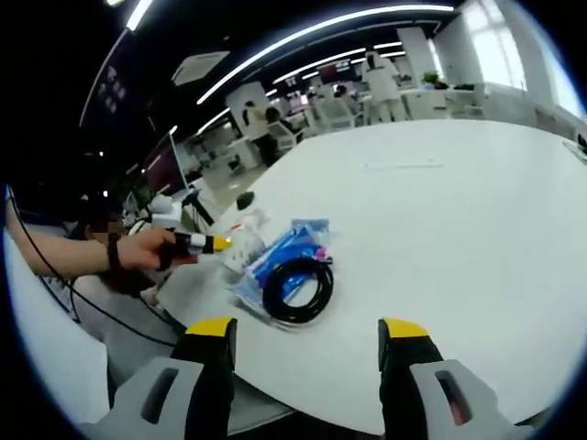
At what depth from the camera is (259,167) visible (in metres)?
3.935

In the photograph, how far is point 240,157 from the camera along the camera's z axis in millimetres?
3903

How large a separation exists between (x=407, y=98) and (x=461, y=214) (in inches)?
118.83

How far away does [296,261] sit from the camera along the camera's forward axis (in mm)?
315

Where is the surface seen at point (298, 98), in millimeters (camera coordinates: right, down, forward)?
(-60, -2492, 3114)

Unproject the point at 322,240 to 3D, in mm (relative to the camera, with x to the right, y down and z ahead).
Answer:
(40, 23, 372)

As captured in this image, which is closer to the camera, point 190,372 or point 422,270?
point 190,372

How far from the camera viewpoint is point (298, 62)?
3.019 metres

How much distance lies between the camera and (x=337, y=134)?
1.023m

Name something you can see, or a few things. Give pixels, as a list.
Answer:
- cable coil (296,289)

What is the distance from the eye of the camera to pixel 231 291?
31.2 centimetres

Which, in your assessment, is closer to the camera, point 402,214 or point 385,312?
point 385,312

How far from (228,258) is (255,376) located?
225mm

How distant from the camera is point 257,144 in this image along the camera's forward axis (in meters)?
3.291

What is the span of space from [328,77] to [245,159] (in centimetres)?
242.8

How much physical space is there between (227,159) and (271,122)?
7.519 ft

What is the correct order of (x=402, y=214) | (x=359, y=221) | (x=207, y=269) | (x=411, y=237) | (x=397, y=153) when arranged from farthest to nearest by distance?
(x=397, y=153), (x=207, y=269), (x=359, y=221), (x=402, y=214), (x=411, y=237)

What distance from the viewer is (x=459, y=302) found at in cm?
17.5
